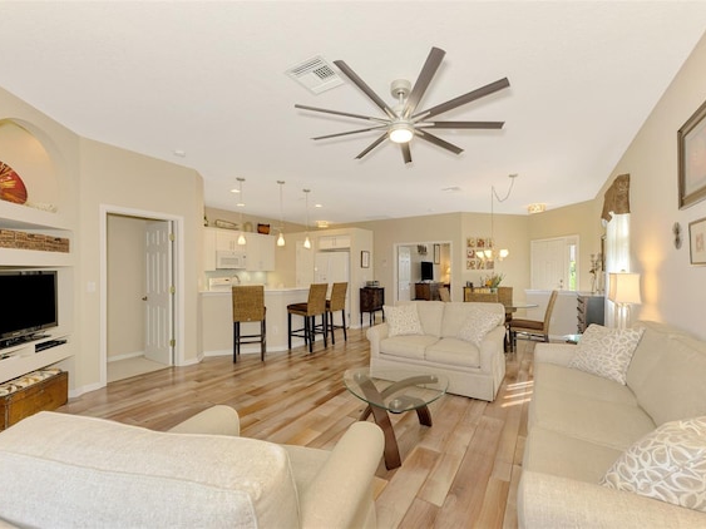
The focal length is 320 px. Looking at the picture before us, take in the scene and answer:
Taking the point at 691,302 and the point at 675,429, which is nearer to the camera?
the point at 675,429

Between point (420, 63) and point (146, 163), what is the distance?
3574mm

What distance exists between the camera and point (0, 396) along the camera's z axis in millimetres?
2613

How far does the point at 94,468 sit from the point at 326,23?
7.23 ft

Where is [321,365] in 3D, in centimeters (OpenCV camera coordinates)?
(-42, 138, 438)

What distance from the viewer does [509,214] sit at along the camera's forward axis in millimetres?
7384

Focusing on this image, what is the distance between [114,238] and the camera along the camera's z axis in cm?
481

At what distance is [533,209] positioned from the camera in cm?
566

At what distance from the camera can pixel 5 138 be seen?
120 inches

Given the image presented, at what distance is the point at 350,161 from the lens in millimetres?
4079

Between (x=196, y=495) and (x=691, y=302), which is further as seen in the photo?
(x=691, y=302)

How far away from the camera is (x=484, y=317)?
345 cm

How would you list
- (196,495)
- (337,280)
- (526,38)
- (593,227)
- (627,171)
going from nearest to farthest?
(196,495), (526,38), (627,171), (593,227), (337,280)

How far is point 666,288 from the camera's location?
2.51 metres

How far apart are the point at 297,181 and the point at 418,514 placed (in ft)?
14.3

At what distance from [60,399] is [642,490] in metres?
4.41

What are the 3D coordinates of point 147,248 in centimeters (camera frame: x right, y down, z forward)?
(-304, -24, 487)

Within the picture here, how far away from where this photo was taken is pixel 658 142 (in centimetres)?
264

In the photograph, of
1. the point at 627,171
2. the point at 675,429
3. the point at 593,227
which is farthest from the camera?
the point at 593,227

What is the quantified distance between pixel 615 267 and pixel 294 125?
14.1ft

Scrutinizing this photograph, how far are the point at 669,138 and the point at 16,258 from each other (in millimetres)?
5442

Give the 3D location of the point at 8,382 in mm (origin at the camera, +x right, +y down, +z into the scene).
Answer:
(-2896, 998, 2813)

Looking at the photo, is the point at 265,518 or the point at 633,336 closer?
the point at 265,518
